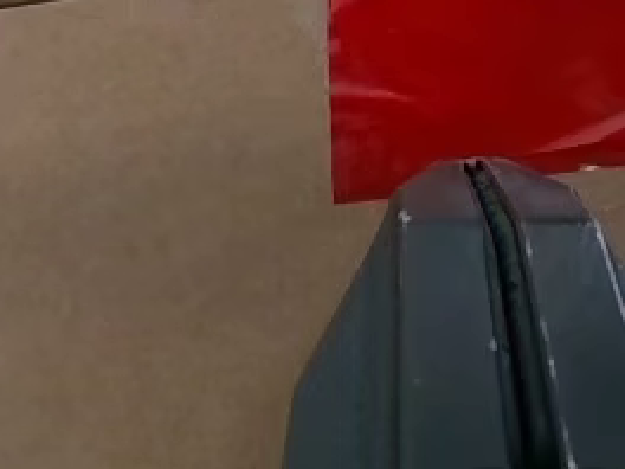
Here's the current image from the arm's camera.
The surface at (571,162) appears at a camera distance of 109 mm.
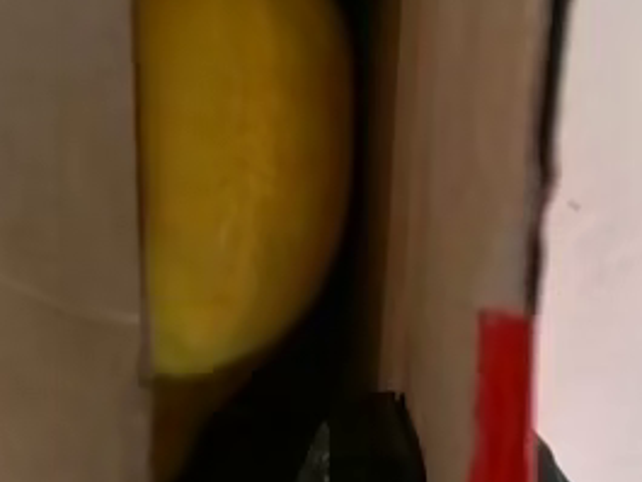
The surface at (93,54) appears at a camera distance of 79 mm.
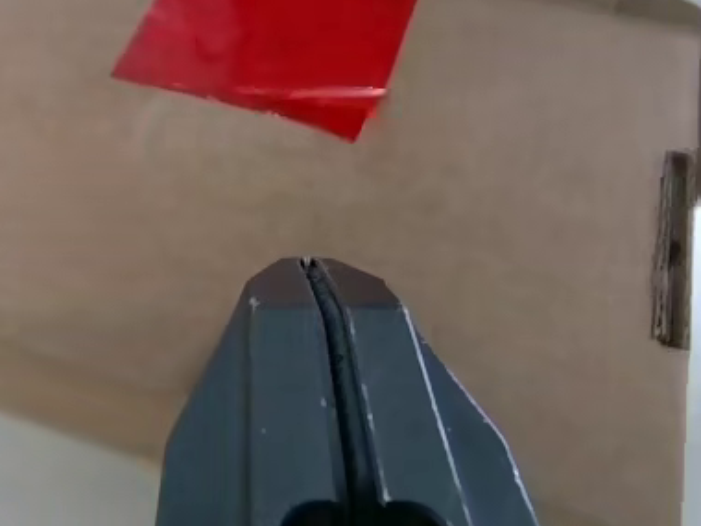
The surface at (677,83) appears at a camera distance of 133 mm.
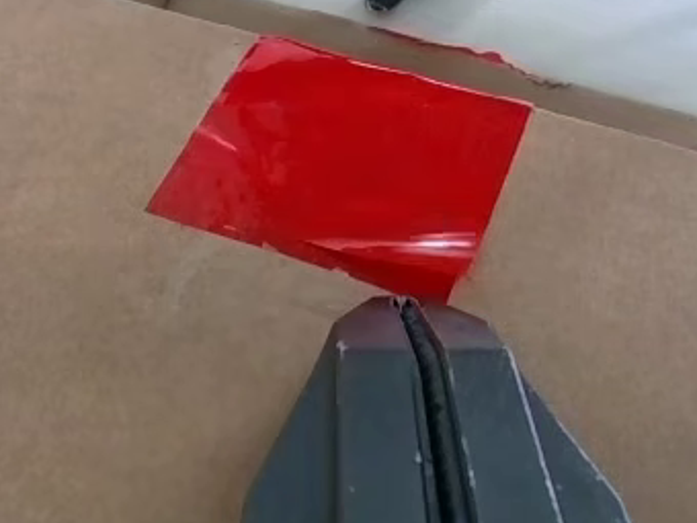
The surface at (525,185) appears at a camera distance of 119 mm.
